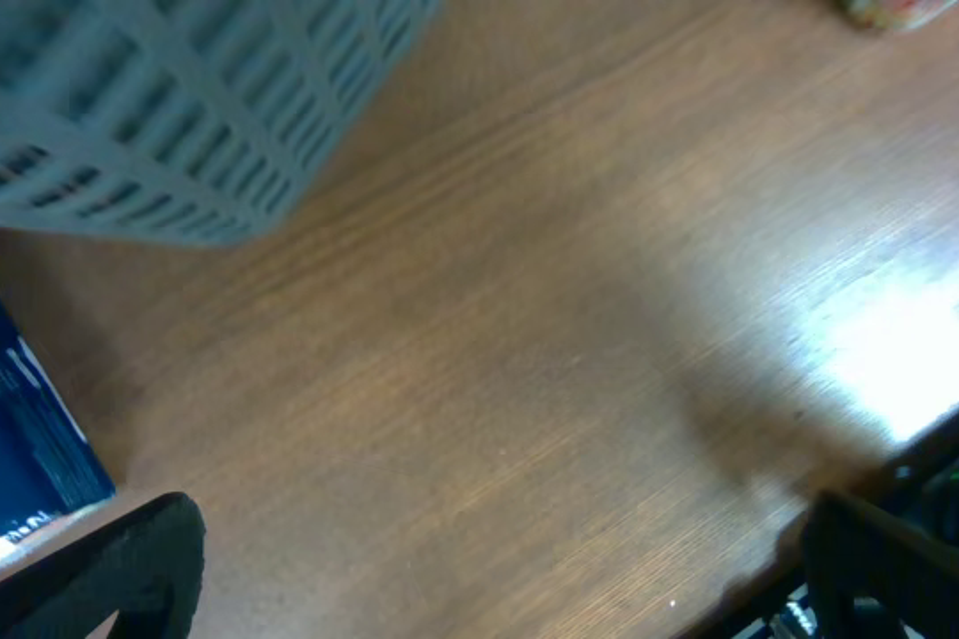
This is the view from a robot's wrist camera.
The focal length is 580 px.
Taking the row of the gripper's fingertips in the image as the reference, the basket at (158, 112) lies above it.
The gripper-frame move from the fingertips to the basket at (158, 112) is 11 centimeters to the left, 5 centimeters up and 11 centimeters forward.
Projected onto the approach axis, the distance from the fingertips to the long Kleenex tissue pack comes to 16 centimeters.
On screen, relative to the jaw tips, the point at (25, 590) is lower.
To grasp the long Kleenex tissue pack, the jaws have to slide left.
